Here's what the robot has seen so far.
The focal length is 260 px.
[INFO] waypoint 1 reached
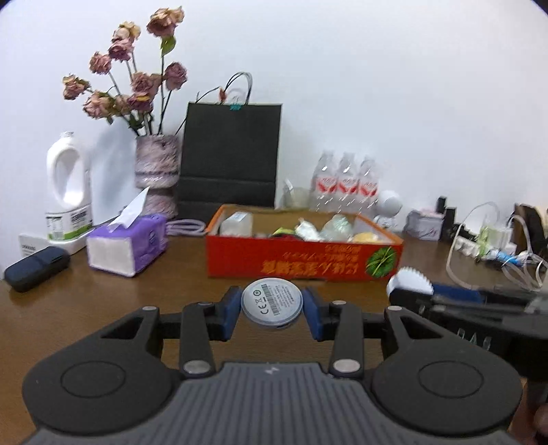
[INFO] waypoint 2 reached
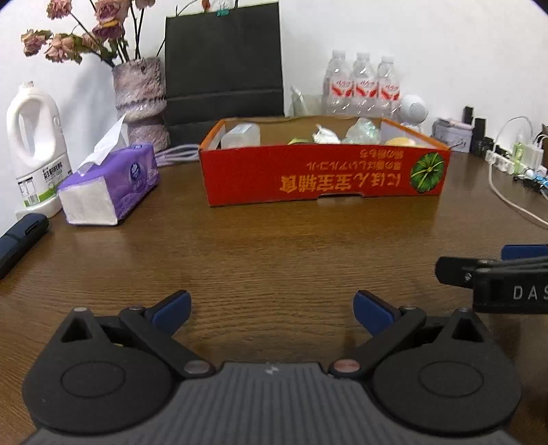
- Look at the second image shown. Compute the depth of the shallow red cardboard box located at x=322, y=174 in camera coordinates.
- About 28.7cm.
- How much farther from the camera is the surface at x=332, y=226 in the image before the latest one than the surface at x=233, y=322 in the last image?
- 36.9cm.
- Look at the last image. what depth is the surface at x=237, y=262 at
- About 21.7cm.
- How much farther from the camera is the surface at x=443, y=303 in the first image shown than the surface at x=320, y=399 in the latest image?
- 7.4cm.
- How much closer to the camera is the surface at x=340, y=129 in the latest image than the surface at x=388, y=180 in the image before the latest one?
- 27.2cm.
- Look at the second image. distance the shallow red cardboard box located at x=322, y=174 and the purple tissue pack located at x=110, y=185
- About 24.9cm.
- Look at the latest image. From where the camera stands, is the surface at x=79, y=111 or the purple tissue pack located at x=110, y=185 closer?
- The purple tissue pack located at x=110, y=185.
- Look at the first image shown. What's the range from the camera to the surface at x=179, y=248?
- About 49.6cm.
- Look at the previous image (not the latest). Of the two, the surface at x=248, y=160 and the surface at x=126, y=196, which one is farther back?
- The surface at x=126, y=196.
